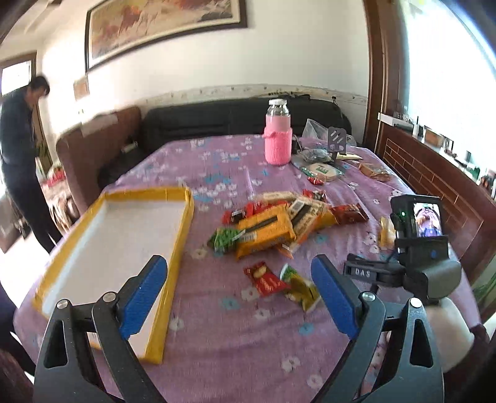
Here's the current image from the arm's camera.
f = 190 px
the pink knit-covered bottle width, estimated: 7.9 cm
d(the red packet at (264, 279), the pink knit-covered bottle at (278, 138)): 38.4 cm
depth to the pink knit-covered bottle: 49.1 cm
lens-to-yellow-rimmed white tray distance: 28.1 cm
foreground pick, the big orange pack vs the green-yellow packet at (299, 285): The green-yellow packet
